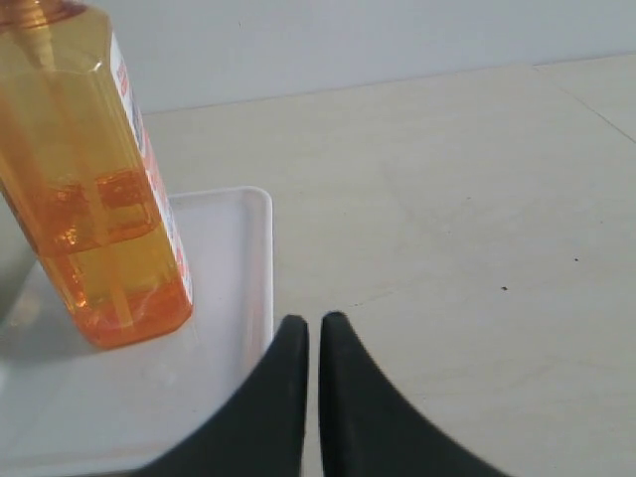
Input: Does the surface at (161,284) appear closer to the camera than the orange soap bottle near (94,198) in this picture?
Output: no
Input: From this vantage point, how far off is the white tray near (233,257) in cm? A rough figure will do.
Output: approx. 40 centimetres
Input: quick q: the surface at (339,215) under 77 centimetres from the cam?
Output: yes
